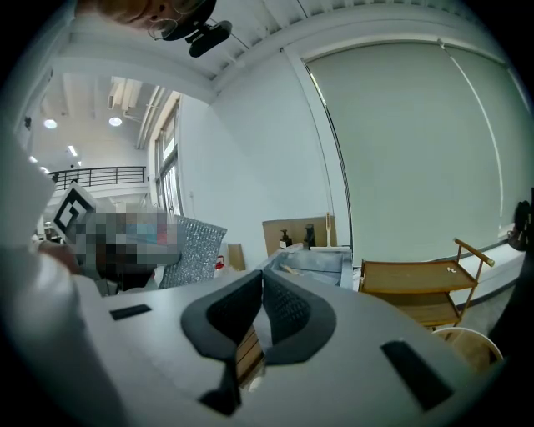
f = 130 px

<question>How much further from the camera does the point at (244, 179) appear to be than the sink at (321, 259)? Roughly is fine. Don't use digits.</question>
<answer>forty-seven centimetres</answer>
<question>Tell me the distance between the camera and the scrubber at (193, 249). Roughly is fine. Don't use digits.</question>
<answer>nineteen centimetres</answer>
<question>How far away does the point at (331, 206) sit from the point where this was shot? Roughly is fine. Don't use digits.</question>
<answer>eighty-one centimetres</answer>
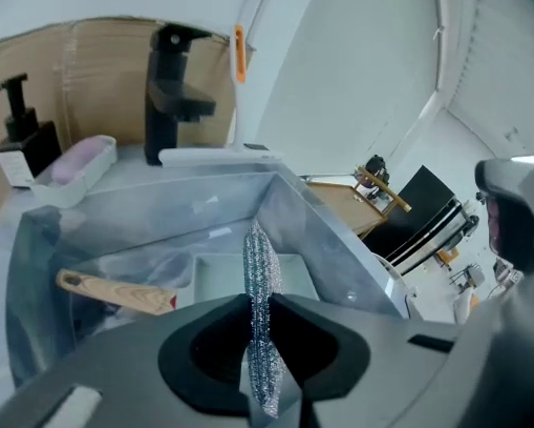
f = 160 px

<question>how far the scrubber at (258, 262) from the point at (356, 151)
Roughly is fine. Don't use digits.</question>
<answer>one hundred seventy-six centimetres</answer>
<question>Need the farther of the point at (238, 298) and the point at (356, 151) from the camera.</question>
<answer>the point at (356, 151)</answer>
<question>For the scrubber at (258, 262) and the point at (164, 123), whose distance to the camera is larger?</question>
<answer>the point at (164, 123)</answer>
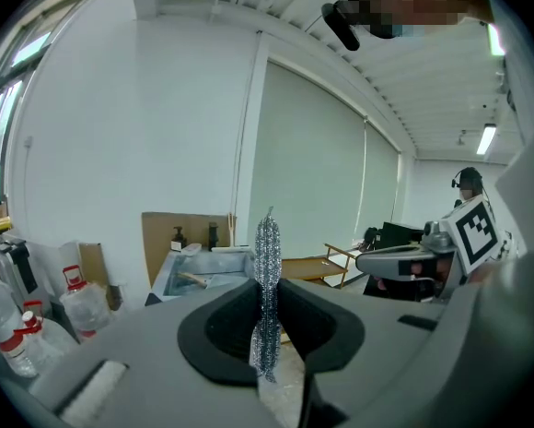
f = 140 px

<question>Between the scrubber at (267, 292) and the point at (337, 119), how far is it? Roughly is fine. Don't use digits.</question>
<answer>two hundred two centimetres</answer>
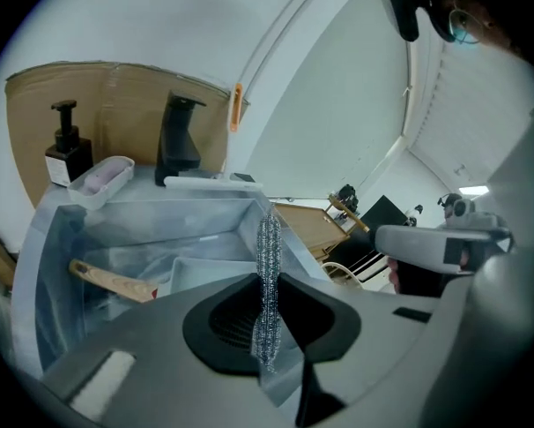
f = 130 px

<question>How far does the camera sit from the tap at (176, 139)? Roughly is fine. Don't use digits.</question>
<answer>thirteen centimetres</answer>
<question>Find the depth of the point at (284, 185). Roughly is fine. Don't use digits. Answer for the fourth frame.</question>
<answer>one hundred nine centimetres</answer>
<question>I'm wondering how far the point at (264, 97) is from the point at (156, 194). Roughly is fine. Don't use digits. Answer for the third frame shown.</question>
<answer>one hundred fifteen centimetres</answer>
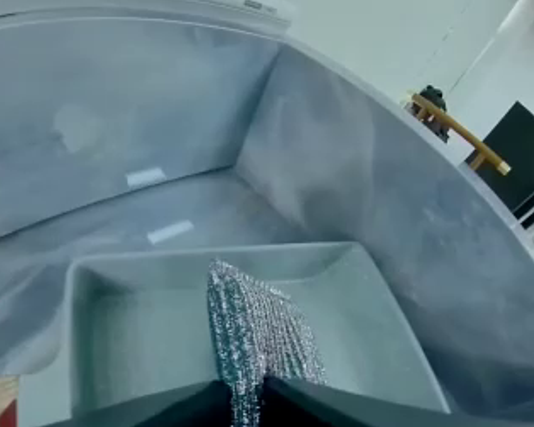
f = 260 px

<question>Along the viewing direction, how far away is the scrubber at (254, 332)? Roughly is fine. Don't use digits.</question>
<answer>ten centimetres</answer>
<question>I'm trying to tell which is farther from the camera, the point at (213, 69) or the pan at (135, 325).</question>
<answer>the point at (213, 69)</answer>
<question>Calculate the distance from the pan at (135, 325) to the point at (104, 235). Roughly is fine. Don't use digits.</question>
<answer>seven centimetres</answer>
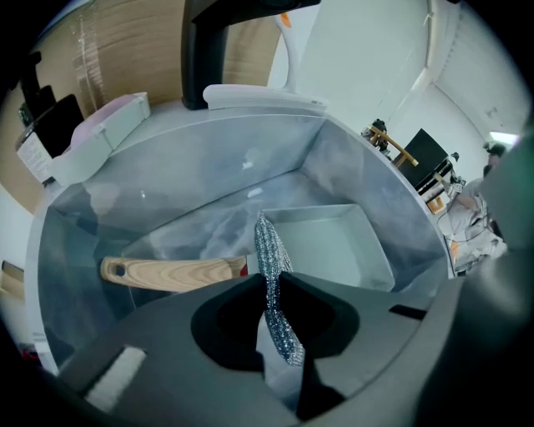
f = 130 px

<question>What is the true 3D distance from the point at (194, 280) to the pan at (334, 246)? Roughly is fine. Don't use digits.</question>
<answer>twenty-one centimetres</answer>
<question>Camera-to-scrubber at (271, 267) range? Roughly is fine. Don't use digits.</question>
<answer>ten centimetres</answer>
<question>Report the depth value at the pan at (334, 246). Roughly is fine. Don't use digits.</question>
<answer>twenty centimetres</answer>
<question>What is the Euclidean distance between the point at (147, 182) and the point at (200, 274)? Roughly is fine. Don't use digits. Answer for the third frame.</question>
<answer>sixty-four centimetres</answer>
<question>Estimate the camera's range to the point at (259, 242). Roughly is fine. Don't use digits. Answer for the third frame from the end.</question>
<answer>eleven centimetres</answer>
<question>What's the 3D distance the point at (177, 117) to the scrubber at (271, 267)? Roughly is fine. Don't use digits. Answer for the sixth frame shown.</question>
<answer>seventeen centimetres</answer>
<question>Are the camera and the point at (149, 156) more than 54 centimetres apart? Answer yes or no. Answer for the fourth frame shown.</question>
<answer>no</answer>
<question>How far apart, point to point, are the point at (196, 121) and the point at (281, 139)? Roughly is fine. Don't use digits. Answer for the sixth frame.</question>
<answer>thirteen centimetres</answer>
